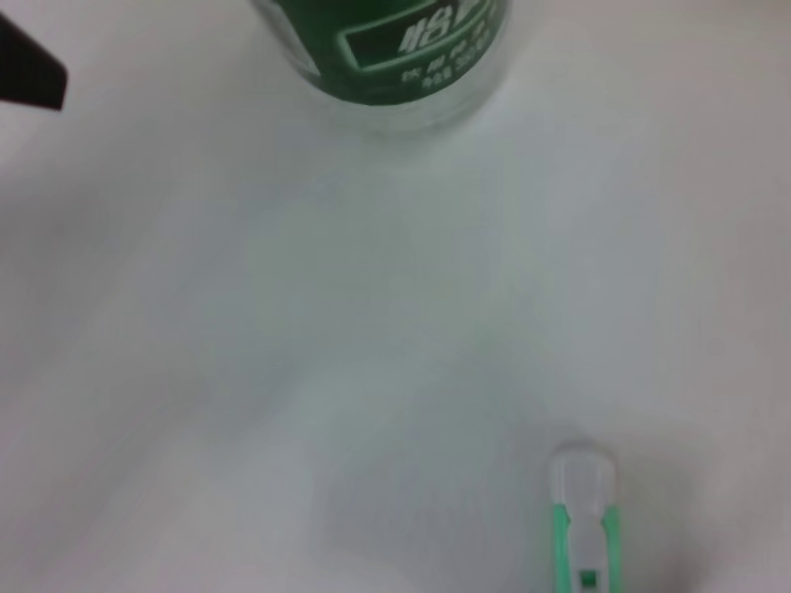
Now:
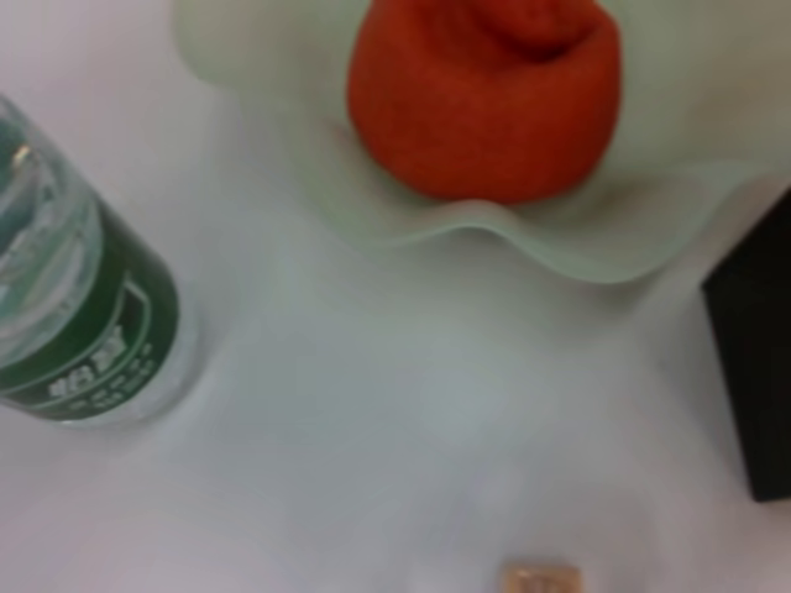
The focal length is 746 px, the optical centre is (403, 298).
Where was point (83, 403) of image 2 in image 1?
[416, 73]
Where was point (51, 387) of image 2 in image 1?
[407, 32]
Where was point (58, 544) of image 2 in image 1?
[342, 258]
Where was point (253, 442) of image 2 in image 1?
[566, 163]
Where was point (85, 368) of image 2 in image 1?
[448, 11]
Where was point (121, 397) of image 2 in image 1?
[448, 76]
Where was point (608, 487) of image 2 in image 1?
out of view
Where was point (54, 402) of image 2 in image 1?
[393, 62]
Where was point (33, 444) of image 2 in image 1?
[309, 148]
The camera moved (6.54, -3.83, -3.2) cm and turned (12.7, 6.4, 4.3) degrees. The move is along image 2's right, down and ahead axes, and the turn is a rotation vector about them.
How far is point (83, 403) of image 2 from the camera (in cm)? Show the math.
Same point in image 1: (416, 73)
Lens distortion: small
Corrected for the turn = (416, 73) rotated by (-12.7, -6.4, -4.3) degrees = (323, 247)
Shift in x = 323 − 83 = 240 px
Pixels from centre = 323 − 403 = -80 px
Depth = (focal length × move right − pixels from centre × move ahead) ÷ shift = (746 × 6.54 − (-80) × (-3.2)) ÷ 240 = (4878.84 − 256) ÷ 240 = 4622.84 ÷ 240 = 19.3 cm
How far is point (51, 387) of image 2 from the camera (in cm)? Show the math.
Same point in image 1: (407, 32)
Lens distortion: small
Corrected for the turn = (407, 32) rotated by (-12.7, -6.4, -4.3) degrees = (312, 210)
Shift in x = 312 − 51 = 261 px
Pixels from centre = 312 − 403 = -91 px
Depth = (focal length × move right − pixels from centre × move ahead) ÷ shift = (746 × 6.54 − (-91) × (-3.2)) ÷ 261 = (4878.84 − 291.2) ÷ 261 = 4587.64 ÷ 261 = 17.6 cm
